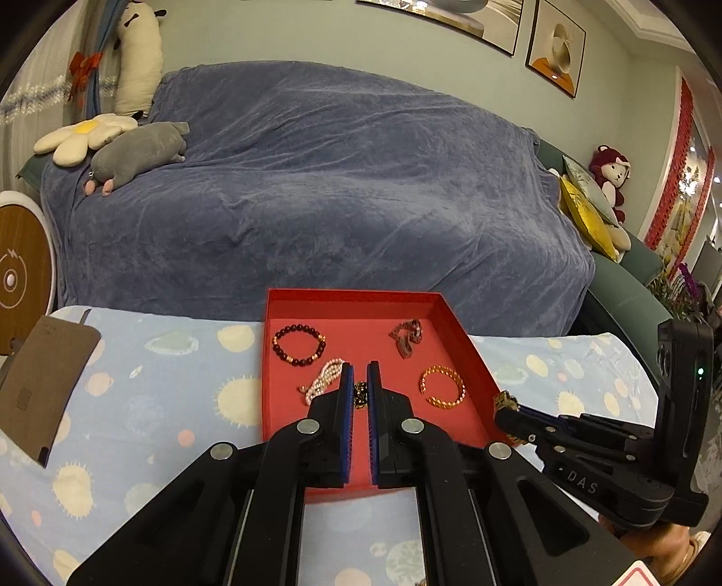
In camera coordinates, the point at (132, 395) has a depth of 0.216 m.
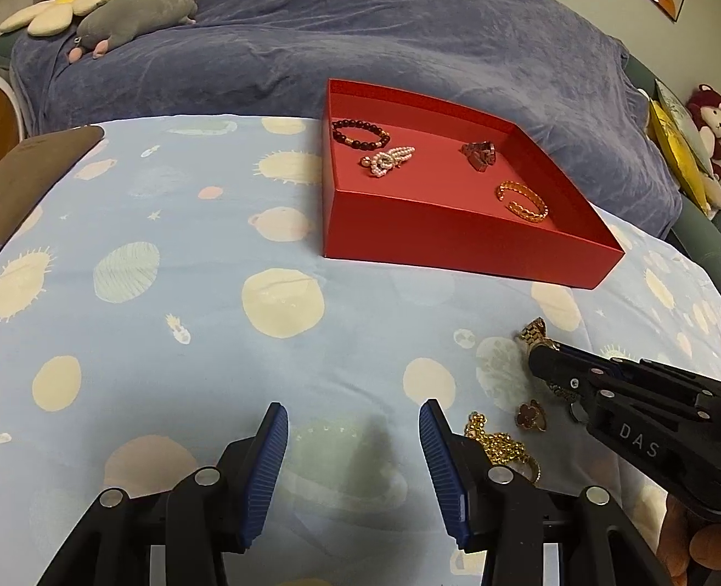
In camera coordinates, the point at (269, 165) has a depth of 0.265 m.
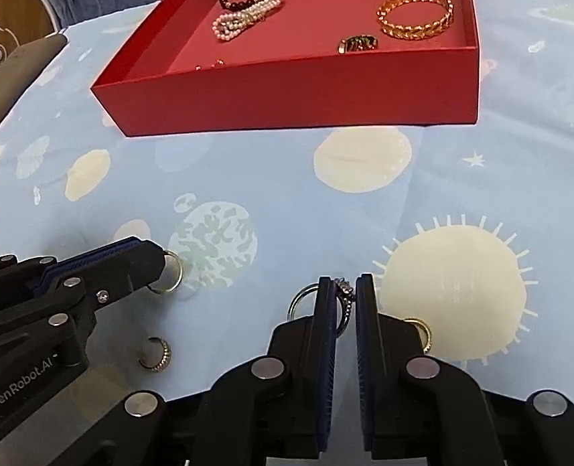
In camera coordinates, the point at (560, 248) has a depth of 0.148 m.
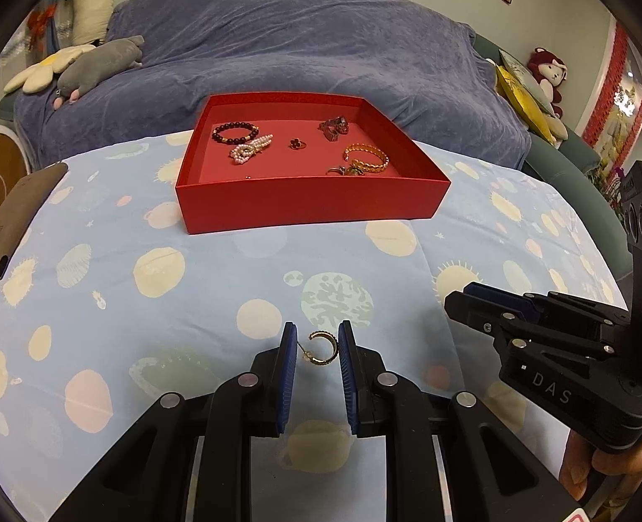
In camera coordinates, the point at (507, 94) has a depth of 0.927 m.
